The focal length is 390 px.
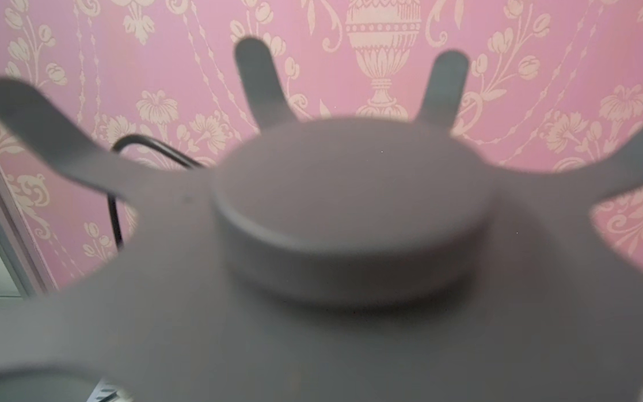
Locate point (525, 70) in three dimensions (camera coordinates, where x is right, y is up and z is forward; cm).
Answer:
(22.9, 13.4, 44.0)

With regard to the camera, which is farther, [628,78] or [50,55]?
[50,55]

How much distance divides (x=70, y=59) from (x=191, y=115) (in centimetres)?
14.7

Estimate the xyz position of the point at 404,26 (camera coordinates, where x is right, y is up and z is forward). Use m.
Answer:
(0.091, 0.173, 0.435)

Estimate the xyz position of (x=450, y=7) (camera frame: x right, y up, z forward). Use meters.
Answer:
(0.137, 0.188, 0.423)

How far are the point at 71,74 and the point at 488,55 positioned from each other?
489mm

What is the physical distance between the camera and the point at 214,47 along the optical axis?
0.47 m

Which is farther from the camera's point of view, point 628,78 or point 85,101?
point 85,101

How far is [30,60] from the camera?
49.3cm

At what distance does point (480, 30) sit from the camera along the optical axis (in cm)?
42.9

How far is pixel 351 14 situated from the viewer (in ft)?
1.43

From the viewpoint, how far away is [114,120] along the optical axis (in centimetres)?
51.5

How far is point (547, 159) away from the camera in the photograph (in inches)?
18.86

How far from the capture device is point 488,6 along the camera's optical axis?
16.49 inches

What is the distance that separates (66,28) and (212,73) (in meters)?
0.17

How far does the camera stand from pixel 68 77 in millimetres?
498

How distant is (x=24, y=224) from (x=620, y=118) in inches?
32.14

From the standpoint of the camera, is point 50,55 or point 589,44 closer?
point 589,44

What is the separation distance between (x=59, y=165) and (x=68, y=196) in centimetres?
56.4

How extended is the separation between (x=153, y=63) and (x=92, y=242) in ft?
0.93

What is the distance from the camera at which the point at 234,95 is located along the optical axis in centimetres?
48.7
